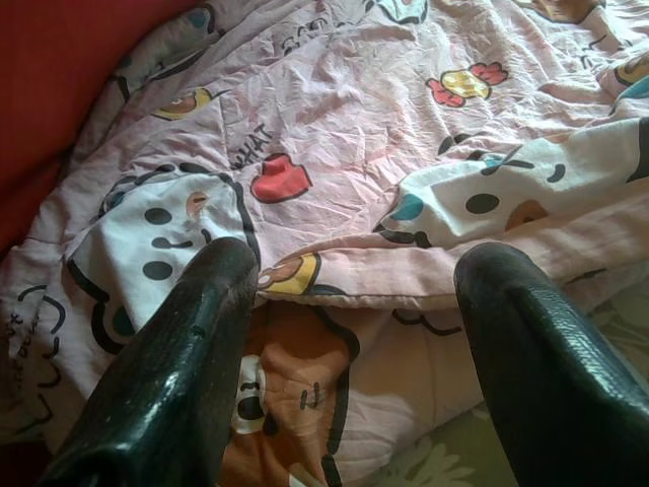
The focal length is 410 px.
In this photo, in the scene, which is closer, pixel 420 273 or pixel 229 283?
pixel 229 283

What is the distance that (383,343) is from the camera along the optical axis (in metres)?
0.312

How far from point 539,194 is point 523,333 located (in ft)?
0.886

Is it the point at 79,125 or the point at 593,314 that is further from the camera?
the point at 79,125

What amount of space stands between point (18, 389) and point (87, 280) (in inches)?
5.28

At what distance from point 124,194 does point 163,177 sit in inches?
1.61

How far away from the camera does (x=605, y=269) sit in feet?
0.893

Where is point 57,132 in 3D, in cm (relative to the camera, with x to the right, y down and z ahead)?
(-27.9, -11.7, 42.7)

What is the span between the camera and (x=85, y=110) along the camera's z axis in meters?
0.482

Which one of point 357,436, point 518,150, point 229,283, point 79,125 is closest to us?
point 229,283

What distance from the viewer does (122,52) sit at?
1.626ft

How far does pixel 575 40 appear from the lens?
603 mm

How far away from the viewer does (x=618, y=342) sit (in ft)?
1.094

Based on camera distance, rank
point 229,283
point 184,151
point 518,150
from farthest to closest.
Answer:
1. point 184,151
2. point 518,150
3. point 229,283

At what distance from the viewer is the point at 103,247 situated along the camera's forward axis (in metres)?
0.352

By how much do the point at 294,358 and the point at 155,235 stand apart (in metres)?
0.175

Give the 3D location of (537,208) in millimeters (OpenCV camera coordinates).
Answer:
(162, -26, 304)

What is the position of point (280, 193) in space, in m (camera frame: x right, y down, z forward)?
(-0.043, -0.050, 0.412)

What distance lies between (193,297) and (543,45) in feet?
2.231

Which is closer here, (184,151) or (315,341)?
(315,341)

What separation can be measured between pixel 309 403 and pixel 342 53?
435 mm

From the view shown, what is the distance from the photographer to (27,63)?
1.077 ft

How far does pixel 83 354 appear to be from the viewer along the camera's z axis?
0.343m
